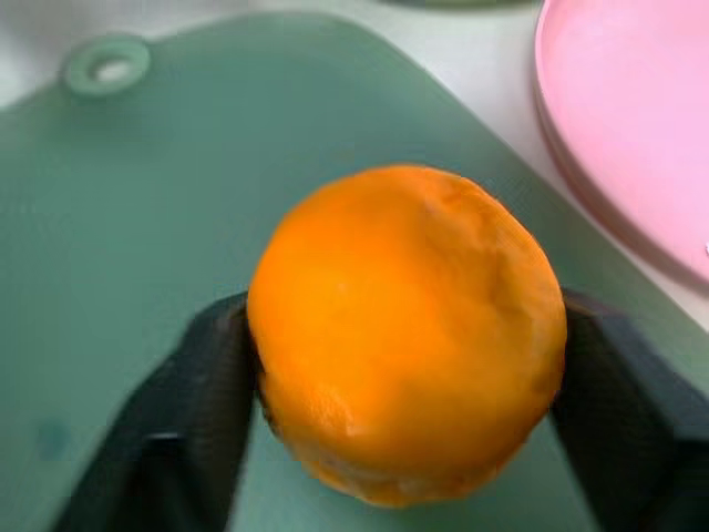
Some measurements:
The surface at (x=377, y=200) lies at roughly 8 centimetres from the camera.
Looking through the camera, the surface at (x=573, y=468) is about 8 centimetres away.
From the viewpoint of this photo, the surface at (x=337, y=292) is 7 centimetres away.
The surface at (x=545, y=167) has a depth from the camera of 16 centimetres.
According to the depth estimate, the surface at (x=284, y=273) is 7 centimetres from the camera.
